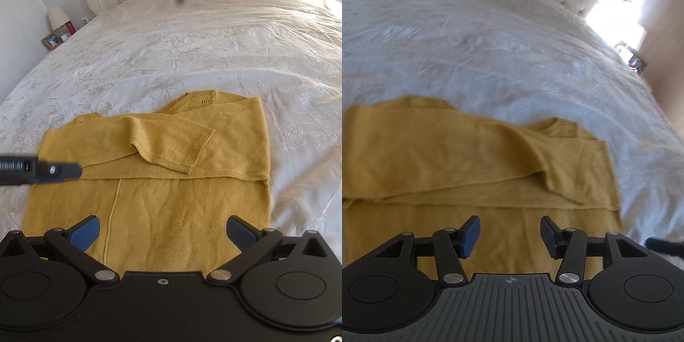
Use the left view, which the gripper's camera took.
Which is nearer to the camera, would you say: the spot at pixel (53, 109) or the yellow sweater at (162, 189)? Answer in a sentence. Out of the spot at pixel (53, 109) and the yellow sweater at (162, 189), closest to the camera is the yellow sweater at (162, 189).
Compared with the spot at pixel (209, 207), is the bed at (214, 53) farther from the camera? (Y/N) Y
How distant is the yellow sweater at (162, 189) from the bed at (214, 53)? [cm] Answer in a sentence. Taking depth into account, the bed at (214, 53) and the yellow sweater at (162, 189) are 37.5 centimetres apart.
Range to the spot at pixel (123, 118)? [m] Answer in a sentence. Along the camera's viewing axis, the spot at pixel (123, 118) is 0.347 metres out.
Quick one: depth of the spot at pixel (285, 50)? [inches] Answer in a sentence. Seen from the camera, the spot at pixel (285, 50) lies at a depth of 14.5 inches.
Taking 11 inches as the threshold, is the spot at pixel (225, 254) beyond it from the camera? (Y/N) N
